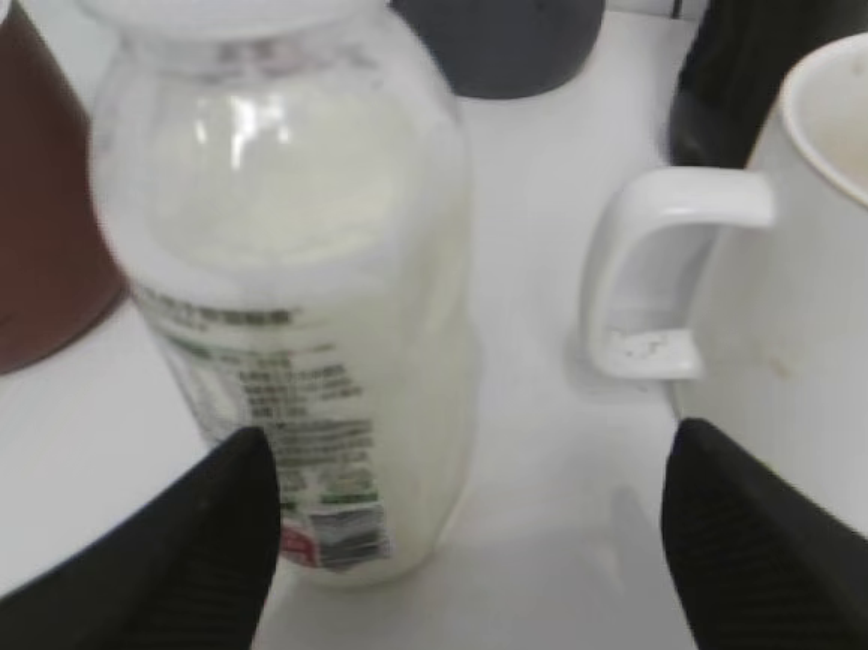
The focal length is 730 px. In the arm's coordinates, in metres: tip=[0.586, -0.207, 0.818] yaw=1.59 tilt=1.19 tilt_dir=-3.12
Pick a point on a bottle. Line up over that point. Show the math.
Bottle: pixel (751, 41)
Going straight down, the gripper lands at: (476, 618)
Gap right in the picture ≈ 0.085 m
Gap up in the picture ≈ 0.145 m
Picture right, in the arm's axes = (cos(yaw), sin(yaw)) = (cos(1.59), sin(1.59)) = (-0.019, 1.000)
Picture up, in the arm's axes = (-sin(yaw), cos(yaw)) = (-1.000, -0.019)
Move = gap right × picture right + gap up × picture up = 0.085 × (-0.019, 1.000) + 0.145 × (-1.000, -0.019) = (-0.147, 0.082) m
Target = tip + move = (0.586, -0.207) + (-0.147, 0.082) = (0.439, -0.125) m
Distance to move = √((-0.147)² + 0.082²) = 0.168 m
Lined up before the move (within 0.02 m)? 0.168 ≥ 0.02, so no
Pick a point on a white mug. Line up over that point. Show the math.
White mug: pixel (817, 351)
Going straight down, the gripper lands at: (476, 618)
Gap right in the picture ≈ 0.066 m
Gap up in the picture ≈ 0.027 m
Picture right, in the arm's axes = (cos(yaw), sin(yaw)) = (cos(1.59), sin(1.59)) = (-0.019, 1.000)
Picture up, in the arm's axes = (-sin(yaw), cos(yaw)) = (-1.000, -0.019)
Move = gap right × picture right + gap up × picture up = 0.066 × (-0.019, 1.000) + 0.027 × (-1.000, -0.019) = (-0.028, 0.065) m
Target = tip + move = (0.586, -0.207) + (-0.028, 0.065) = (0.558, -0.142) m
Distance to move = √((-0.028)² + 0.065²) = 0.071 m
Lined up before the move (within 0.02 m)? 0.071 ≥ 0.02, so no
